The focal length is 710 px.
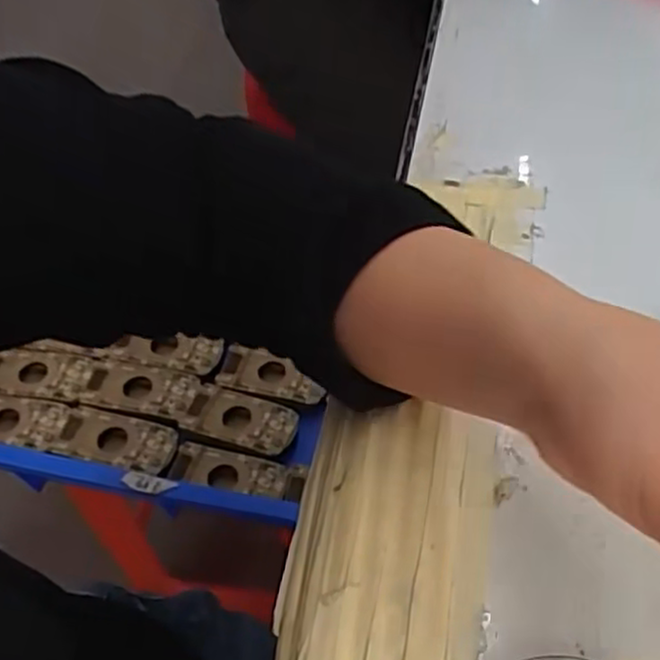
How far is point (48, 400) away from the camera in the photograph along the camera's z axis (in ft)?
2.28

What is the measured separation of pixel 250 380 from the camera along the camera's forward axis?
677 millimetres

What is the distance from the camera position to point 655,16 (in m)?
0.49

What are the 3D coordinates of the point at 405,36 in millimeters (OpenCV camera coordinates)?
(107, -338, 936)

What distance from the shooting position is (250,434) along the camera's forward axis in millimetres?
639

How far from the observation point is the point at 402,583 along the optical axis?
24.6 cm

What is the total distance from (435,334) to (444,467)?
69 millimetres

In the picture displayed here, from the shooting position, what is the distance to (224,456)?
24.76 inches

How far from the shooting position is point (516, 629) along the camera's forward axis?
23.3 cm

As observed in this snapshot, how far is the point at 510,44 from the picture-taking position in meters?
0.51

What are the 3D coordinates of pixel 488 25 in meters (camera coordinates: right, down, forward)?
(0.116, -0.200, 0.519)

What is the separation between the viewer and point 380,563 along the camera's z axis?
0.828 feet

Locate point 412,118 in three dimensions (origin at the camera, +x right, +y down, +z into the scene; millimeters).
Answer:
(56, -119, 453)

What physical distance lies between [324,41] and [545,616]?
3.013ft
